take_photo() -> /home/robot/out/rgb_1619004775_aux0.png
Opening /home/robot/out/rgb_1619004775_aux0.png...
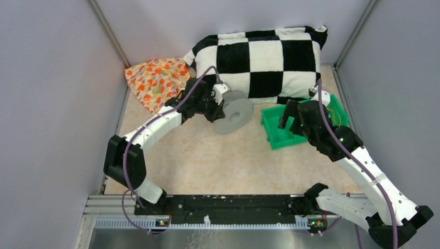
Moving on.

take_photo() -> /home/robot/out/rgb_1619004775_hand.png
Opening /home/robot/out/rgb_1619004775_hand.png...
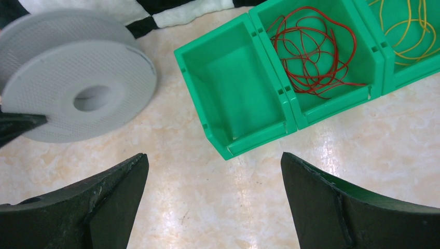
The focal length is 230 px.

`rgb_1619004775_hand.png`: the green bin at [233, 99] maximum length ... 7.2 in
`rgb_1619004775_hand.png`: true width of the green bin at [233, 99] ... 4.7 in
